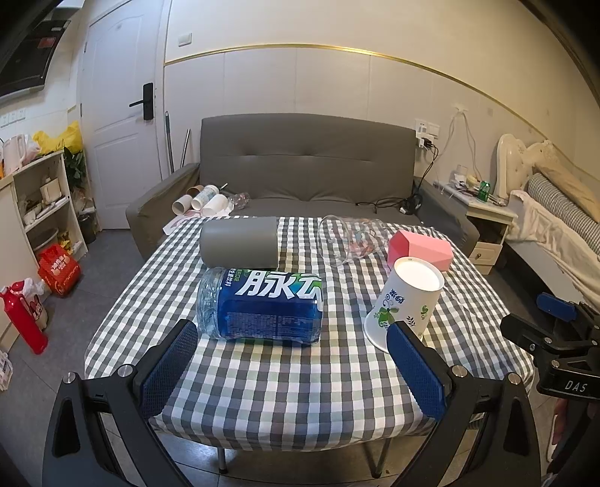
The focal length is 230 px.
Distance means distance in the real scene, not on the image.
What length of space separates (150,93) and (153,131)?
0.261 m

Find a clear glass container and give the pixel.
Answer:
(352,238)

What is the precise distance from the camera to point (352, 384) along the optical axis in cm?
18.0

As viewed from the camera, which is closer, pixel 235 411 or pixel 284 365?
pixel 235 411

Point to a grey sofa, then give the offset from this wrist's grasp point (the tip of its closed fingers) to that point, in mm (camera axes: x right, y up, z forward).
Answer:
[307,165], offset (80, 492, 957)

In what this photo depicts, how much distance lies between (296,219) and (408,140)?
3.201ft

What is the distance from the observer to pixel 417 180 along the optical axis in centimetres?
107.0

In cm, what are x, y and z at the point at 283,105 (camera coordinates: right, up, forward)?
(-4.4, 80.6, 103.8)

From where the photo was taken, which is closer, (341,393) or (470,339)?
(341,393)

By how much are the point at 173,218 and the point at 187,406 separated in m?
0.977

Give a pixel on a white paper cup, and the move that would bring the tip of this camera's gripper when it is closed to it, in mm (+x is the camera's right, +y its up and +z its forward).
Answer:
(405, 305), offset (100, -8, 52)

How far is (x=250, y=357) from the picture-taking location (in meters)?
0.203

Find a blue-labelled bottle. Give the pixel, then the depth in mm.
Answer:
(262, 307), 182 mm

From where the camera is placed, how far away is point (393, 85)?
0.917m

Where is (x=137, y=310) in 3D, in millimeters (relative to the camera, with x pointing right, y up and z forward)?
(-192, -67, 236)

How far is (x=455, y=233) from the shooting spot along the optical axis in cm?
75.1

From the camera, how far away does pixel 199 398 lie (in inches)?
6.33

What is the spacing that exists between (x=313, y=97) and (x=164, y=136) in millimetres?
912

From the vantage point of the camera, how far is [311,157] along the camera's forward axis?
3.515 feet

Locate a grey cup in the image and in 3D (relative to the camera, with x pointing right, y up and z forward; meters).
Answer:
(240, 242), at (-0.064, 0.018, 0.282)

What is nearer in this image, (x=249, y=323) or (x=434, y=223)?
(x=249, y=323)

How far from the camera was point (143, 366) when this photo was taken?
0.064 m
